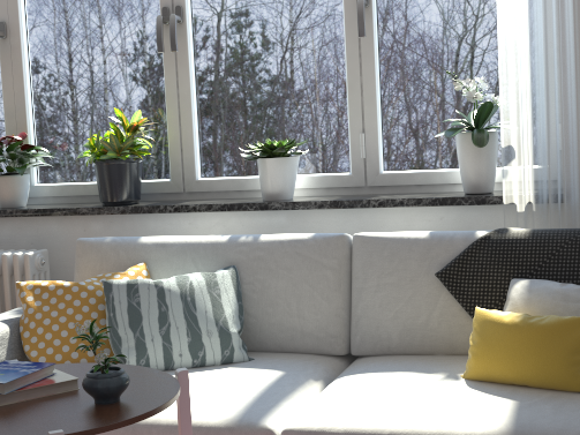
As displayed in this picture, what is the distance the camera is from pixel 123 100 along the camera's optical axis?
4.25 meters

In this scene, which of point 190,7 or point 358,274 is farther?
point 190,7

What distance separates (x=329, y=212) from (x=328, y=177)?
254 mm

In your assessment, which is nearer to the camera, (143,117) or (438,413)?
(438,413)

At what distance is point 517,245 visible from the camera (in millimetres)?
3213

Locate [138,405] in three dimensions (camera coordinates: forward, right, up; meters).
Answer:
(2.03, -0.30, -0.37)

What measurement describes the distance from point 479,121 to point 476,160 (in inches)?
5.6

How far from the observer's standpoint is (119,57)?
423 centimetres

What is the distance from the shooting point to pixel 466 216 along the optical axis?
142 inches

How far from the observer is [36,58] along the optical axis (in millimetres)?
4353

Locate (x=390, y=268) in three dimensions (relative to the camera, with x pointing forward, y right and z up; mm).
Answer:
(3324, 327, -165)

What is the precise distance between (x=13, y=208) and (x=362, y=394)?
1977 mm

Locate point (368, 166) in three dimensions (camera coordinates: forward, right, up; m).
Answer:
(3.91, 0.30, 0.19)

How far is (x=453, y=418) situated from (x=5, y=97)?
8.58 feet

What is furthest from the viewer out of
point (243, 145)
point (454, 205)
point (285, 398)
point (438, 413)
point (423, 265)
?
point (243, 145)

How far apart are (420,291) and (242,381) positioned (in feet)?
2.14

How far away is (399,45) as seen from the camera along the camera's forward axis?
3.87 meters

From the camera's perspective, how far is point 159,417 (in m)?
2.81

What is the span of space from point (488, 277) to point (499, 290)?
0.05m

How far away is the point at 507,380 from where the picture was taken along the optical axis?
2802 mm

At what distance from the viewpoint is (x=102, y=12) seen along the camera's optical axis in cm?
424

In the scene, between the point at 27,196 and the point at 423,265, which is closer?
the point at 423,265

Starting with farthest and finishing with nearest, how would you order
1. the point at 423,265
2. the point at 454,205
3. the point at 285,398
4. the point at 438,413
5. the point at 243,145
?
the point at 243,145 > the point at 454,205 > the point at 423,265 > the point at 285,398 > the point at 438,413
